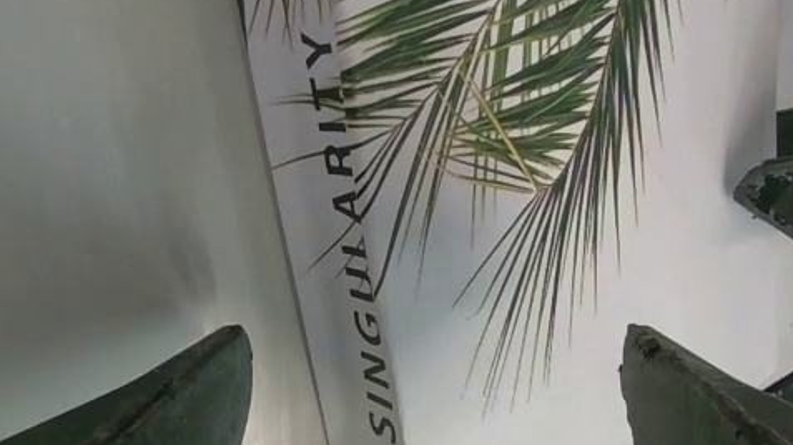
The side of the gripper that the white palm-leaf book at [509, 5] is on is the right.
The axial distance from the jaws to the white palm-leaf book is 0.057 meters.
